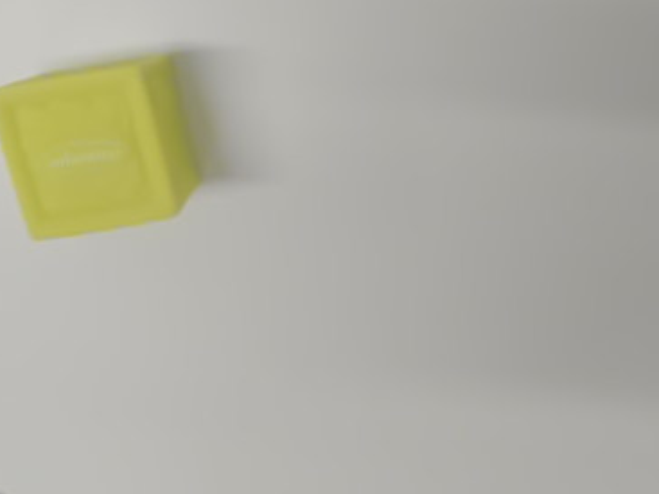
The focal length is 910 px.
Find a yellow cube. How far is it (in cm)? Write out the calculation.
Position in the image: (96, 142)
Opposite edges: (10, 168), (185, 128)
Span in pixels = √((185 - 10)² + (168 - 128)²) = 180 px
Real span ≈ 6.6 cm
Distance from the camera = focal length · real span / span in pixels = 910 · 6.6 / 180 = 33.4 cm
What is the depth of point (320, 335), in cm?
40.1
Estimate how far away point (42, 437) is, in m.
0.41
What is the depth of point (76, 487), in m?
0.42
